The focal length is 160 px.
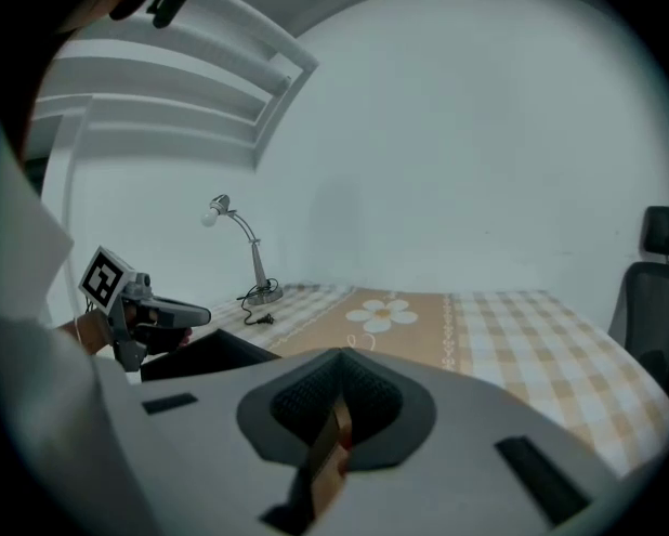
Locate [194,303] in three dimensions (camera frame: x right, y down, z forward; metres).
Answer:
(-0.633, 0.161, 0.598)

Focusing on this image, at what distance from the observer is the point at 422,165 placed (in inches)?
16.17

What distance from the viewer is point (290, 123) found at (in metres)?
0.645

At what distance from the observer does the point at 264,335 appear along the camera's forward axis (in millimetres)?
364

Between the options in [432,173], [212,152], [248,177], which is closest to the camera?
[432,173]

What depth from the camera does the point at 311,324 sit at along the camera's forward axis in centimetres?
39.5

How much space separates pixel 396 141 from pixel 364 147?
0.383ft

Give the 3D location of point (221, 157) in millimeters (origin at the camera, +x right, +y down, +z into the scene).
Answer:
(-620, -600, 684)

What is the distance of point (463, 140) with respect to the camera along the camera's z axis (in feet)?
1.061

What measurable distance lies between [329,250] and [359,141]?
435 mm

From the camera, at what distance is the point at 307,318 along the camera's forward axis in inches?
16.94

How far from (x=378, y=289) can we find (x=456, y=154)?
1.676ft

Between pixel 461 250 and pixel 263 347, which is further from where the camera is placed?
pixel 461 250

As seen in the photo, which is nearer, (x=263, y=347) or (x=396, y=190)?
(x=263, y=347)

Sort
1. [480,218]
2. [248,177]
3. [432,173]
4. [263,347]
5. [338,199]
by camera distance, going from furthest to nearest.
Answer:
[248,177]
[338,199]
[432,173]
[480,218]
[263,347]

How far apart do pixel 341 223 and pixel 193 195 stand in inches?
28.36

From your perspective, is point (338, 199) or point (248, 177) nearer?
point (338, 199)

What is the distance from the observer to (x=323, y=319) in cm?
41.0

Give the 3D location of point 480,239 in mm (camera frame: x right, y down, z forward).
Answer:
(417, -81, 368)

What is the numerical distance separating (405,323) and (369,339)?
0.312 ft

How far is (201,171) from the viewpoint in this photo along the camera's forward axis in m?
0.614

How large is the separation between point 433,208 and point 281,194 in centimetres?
67.6

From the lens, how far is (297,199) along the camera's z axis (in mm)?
705
